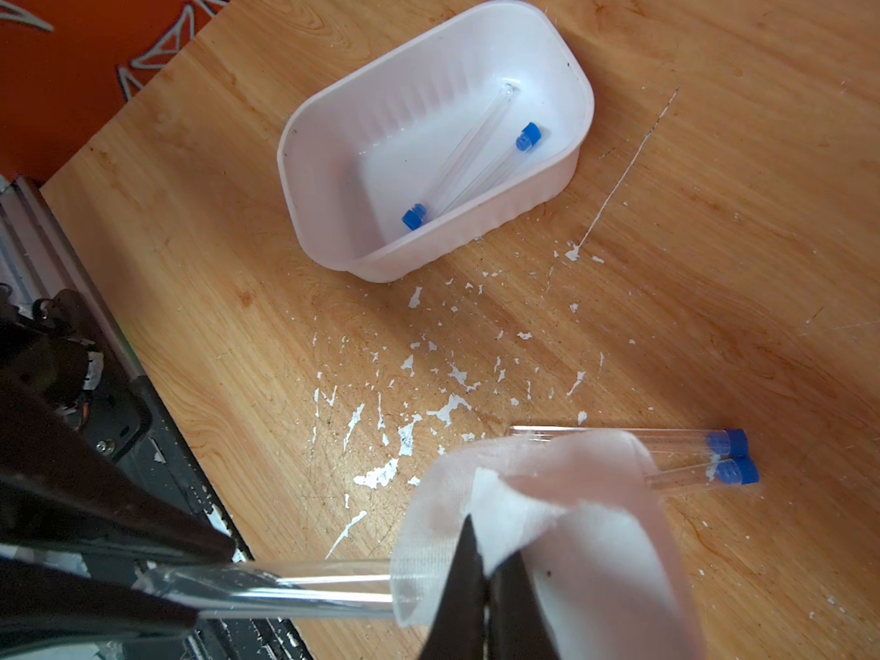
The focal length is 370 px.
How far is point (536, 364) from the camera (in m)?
0.293
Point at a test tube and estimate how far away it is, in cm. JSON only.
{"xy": [441, 191], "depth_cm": 34.6}
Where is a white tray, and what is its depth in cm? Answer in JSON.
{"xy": [368, 141], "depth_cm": 36.8}
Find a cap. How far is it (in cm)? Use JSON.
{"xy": [529, 136], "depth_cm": 33.0}
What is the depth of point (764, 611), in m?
0.229
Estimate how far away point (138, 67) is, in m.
0.500
